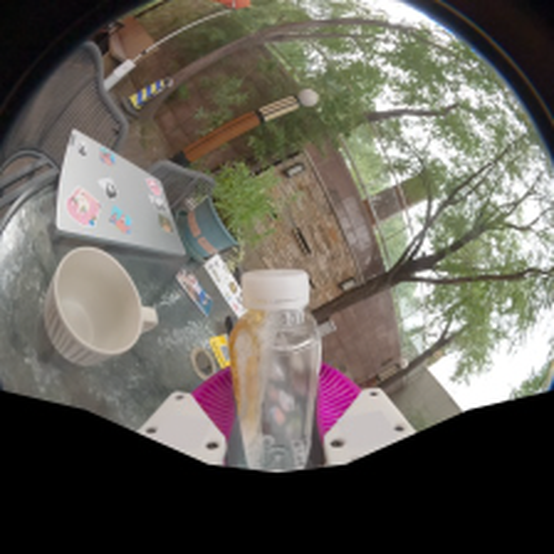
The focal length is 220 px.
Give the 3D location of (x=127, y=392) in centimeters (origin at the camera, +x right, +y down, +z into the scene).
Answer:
(-17.9, 13.8, 17.8)

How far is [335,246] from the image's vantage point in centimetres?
365.6

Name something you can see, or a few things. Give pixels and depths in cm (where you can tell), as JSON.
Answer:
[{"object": "clear water bottle", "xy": [273, 372]}, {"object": "glass bench", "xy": [38, 248]}, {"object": "white mug", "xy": [95, 302], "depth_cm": 16.3}]

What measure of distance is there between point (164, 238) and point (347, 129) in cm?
285.3

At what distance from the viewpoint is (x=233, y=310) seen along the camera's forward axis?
63.4 cm

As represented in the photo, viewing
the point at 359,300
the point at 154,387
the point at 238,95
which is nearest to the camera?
the point at 154,387

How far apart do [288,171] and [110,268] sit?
3.421 m

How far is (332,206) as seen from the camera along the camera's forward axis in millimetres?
3435

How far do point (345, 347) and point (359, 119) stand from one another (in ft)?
14.652

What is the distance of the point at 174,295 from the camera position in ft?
1.261

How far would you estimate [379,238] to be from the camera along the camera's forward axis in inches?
146.14

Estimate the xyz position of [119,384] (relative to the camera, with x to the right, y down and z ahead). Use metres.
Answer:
(-0.185, 0.127, 0.174)

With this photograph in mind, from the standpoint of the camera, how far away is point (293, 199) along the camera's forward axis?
3.317 m

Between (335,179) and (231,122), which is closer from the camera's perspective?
(231,122)

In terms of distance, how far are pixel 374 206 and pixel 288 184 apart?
63.09 inches

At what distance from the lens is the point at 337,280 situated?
12.796 feet

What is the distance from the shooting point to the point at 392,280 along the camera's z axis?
370.8 cm

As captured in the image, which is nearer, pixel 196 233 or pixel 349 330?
pixel 196 233
